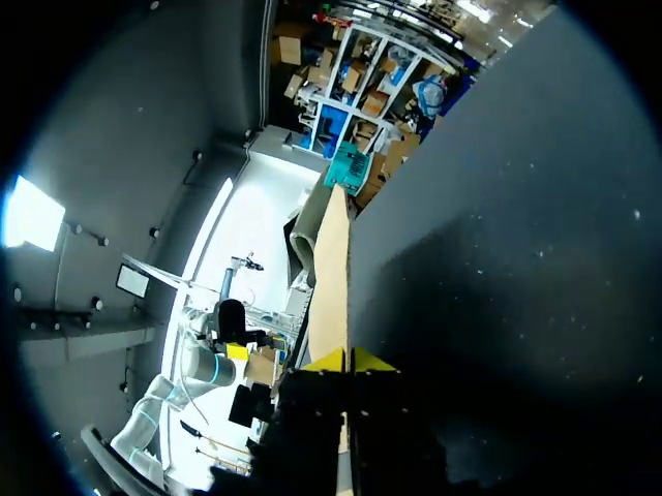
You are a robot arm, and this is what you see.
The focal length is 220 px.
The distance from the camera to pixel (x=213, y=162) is 115 in.
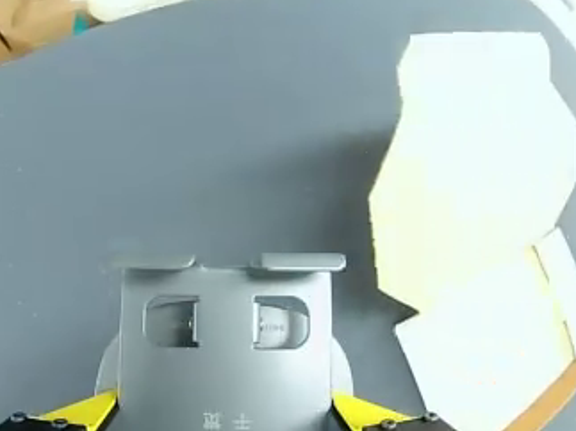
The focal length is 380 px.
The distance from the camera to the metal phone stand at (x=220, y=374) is 4 in.
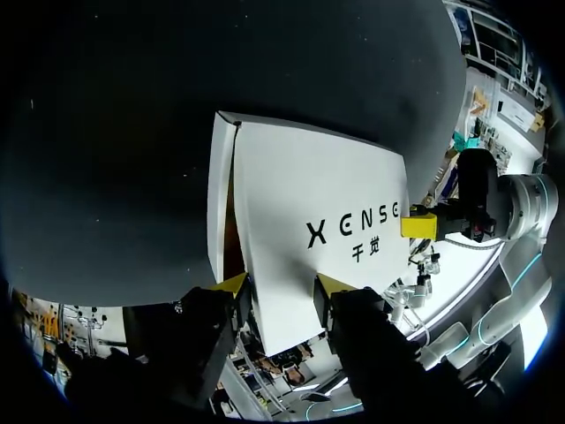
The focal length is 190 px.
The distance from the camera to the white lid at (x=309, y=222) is 5 in.
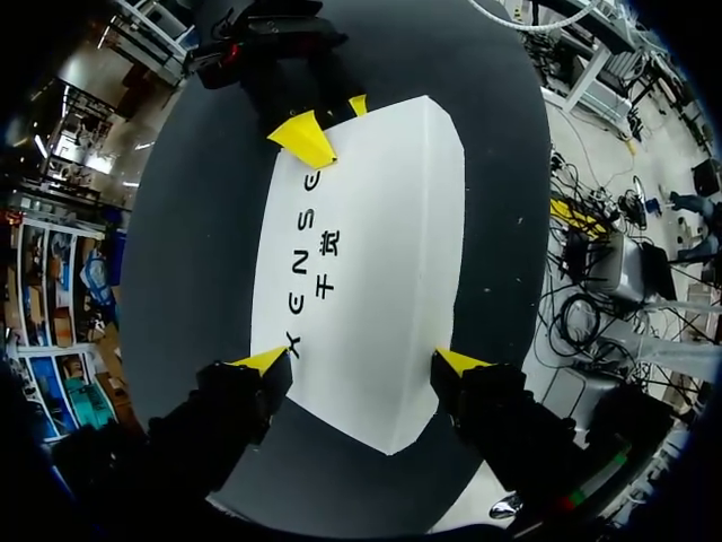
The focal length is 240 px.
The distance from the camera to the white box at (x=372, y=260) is 4 in.
